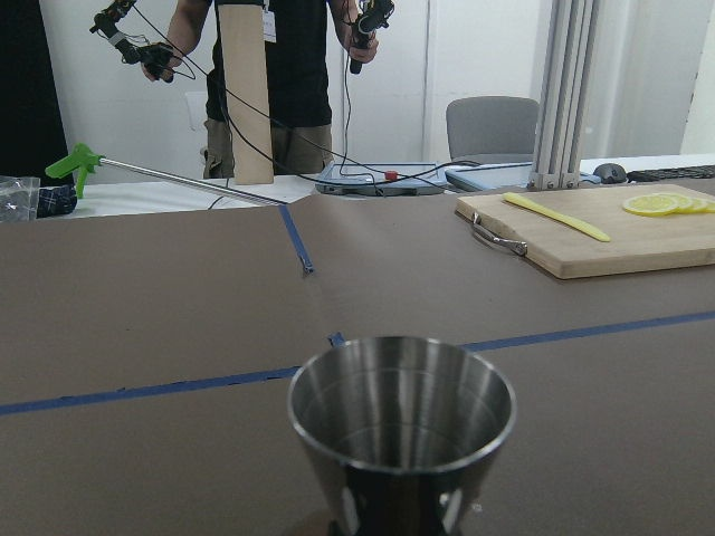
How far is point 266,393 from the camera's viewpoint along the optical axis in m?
0.307

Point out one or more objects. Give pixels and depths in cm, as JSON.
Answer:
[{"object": "cup", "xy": [401, 430], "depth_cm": 21.3}]

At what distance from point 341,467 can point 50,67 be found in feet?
8.504

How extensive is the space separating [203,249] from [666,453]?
432 mm

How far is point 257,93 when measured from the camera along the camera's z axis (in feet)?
3.919

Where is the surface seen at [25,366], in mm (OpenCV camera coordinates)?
(-214, 62, 333)

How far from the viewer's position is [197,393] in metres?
0.307

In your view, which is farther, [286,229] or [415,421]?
[286,229]

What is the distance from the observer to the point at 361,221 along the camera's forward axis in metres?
0.623

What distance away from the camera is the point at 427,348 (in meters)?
0.214

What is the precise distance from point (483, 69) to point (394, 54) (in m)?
0.476

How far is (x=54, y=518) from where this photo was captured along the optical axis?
224mm

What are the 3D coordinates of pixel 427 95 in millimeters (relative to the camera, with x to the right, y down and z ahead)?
(350, -889, 2628)

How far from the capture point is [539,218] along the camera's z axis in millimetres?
572

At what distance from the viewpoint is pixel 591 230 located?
51.9cm

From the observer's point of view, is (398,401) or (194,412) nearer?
(398,401)

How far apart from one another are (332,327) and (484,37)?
8.555 ft

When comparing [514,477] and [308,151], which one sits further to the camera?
[308,151]
